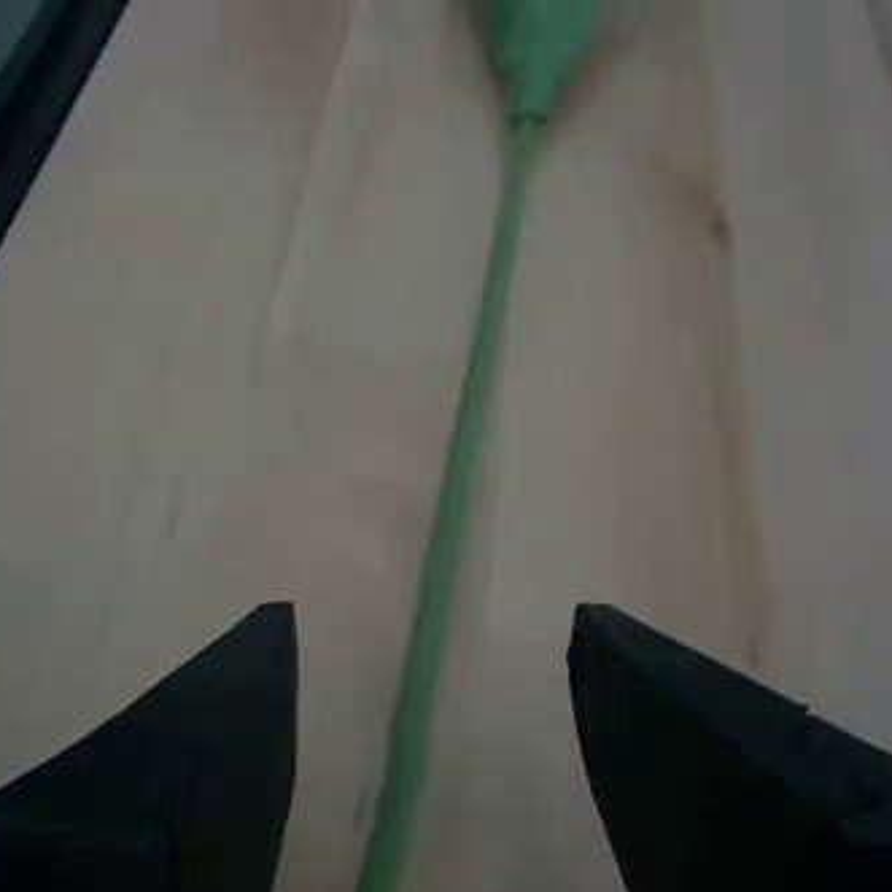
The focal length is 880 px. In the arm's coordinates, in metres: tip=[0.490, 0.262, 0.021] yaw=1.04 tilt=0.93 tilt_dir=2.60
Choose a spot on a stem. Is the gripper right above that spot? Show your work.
Stem: at (443, 607)
Where the gripper would land: (431, 704)
Gap right in the picture ≈ 0.003 m
Gap up in the picture ≈ 0.015 m
Picture right, in the arm's axes = (cos(yaw), sin(yaw)) = (cos(1.04), sin(1.04)) = (0.506, 0.862)
Picture up, in the arm's axes = (-sin(yaw), cos(yaw)) = (-0.862, 0.506)
Move = gap right × picture right + gap up × picture up = 0.003 × (0.506, 0.862) + 0.015 × (-0.862, 0.506) = (-0.011, 0.010) m
Target = tip + move = (0.490, 0.262) + (-0.011, 0.010) = (0.479, 0.272) m
Distance to move = √((-0.011)² + 0.010²) = 0.015 m
Lined up (within 0.02 m)? 0.015 < 0.02, so yes
